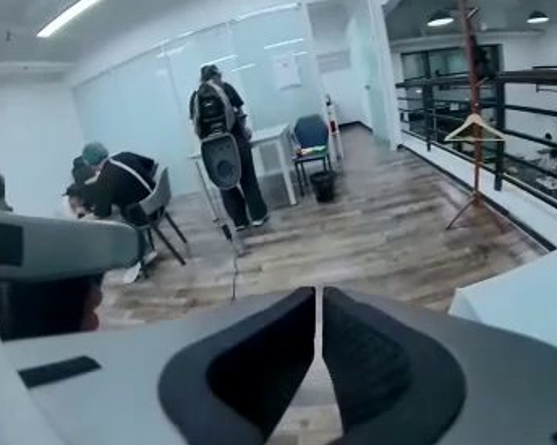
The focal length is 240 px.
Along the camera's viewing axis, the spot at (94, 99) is 353 centimetres out.
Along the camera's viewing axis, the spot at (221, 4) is 258 centimetres out.
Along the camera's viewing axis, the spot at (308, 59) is 280 centimetres out.
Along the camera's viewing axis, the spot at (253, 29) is 272 centimetres out.
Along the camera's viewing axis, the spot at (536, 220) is 104 centimetres out.
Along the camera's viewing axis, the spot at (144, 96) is 340 centimetres out.
